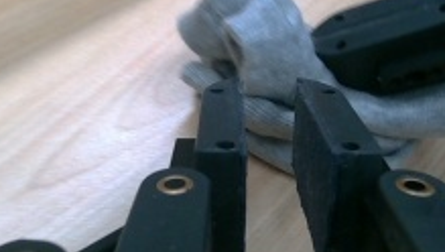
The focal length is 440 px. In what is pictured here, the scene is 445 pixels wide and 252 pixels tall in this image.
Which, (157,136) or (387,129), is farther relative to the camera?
(157,136)

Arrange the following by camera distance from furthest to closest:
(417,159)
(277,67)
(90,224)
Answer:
(417,159) → (90,224) → (277,67)

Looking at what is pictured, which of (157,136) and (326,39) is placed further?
(157,136)

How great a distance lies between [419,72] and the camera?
10.7cm

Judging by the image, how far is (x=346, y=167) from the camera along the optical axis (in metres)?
0.066

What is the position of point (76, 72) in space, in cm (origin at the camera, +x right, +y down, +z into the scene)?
(-5.1, -1.9, 15.2)

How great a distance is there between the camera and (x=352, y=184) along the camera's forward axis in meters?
0.067

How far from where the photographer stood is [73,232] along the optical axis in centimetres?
12.4

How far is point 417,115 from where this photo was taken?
0.116 meters

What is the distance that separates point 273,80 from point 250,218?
1.79 inches

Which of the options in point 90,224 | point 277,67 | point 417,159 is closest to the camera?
point 277,67

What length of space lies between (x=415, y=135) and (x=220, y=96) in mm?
62

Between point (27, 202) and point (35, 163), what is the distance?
0.040ft

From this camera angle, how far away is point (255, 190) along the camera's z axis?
0.133 metres

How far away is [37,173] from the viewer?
13.2cm

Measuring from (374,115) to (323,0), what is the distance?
0.290ft

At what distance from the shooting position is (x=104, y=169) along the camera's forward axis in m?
0.134

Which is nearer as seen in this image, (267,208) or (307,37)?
(307,37)

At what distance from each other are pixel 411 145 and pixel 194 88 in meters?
0.074

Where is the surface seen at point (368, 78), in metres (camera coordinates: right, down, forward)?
(0.037, -0.012, 0.111)

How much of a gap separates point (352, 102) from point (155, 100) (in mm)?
67

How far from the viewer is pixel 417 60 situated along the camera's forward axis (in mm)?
105

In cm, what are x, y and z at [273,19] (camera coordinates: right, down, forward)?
(1.2, -2.5, 10.1)
